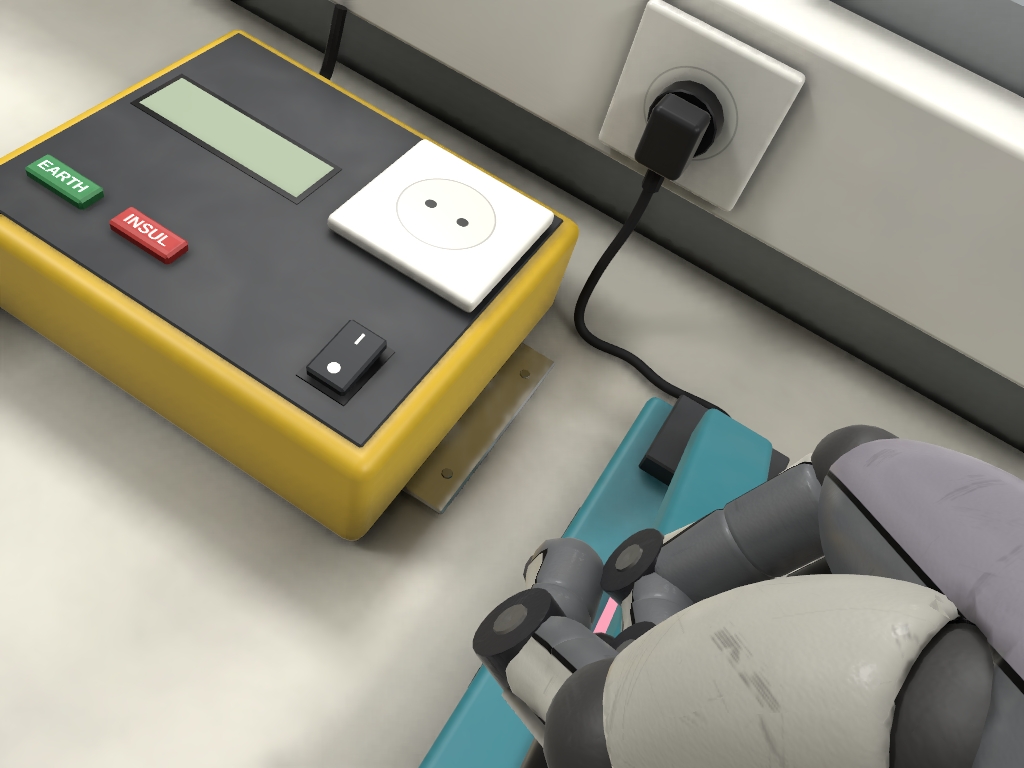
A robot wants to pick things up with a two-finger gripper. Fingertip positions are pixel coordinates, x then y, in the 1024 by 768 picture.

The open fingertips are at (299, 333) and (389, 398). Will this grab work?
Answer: Yes

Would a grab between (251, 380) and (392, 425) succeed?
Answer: No

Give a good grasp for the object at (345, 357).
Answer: [[307, 337], [386, 389]]

